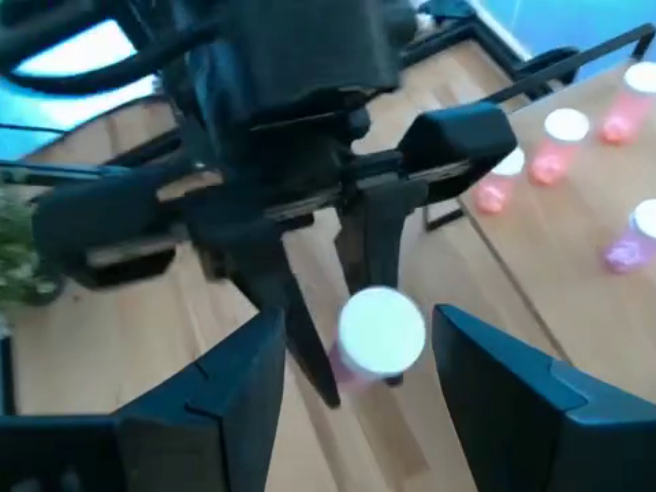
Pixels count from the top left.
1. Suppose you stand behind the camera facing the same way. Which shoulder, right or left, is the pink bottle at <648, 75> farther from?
left
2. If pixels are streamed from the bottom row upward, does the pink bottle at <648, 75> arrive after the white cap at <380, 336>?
yes
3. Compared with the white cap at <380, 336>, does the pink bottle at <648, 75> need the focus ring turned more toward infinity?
yes
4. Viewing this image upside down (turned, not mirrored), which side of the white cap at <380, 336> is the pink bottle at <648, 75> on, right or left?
left
